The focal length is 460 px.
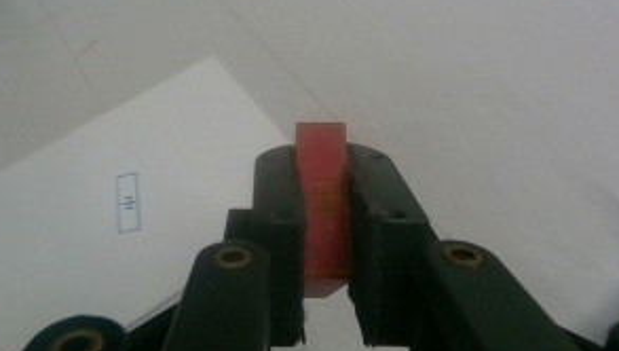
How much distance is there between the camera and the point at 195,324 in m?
0.057

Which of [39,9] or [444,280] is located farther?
[39,9]

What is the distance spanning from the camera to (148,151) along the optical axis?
0.220 metres

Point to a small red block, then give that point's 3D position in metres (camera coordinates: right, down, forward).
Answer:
(322, 208), at (0.002, 0.007, 0.095)

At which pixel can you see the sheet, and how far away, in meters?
[117,223], 0.202 meters

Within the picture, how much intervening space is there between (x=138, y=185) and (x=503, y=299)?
0.182 meters

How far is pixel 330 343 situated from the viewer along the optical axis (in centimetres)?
17.7

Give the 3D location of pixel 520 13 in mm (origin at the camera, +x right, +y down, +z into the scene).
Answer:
(117, -90, 260)

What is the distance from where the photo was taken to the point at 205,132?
0.736 ft

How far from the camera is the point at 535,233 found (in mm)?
197

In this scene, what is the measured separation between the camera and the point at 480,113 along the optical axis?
227 millimetres

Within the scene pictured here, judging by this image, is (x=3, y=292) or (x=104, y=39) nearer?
(x=3, y=292)

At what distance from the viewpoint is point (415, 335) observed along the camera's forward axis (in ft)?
0.255

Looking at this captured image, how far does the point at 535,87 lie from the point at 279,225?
202 mm

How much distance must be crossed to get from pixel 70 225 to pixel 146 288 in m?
0.049

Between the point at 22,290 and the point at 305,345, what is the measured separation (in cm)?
12.1

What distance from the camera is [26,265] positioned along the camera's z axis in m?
0.192

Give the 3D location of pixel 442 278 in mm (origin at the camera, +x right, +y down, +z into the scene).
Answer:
(19, 15, 68)

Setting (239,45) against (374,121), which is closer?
(374,121)
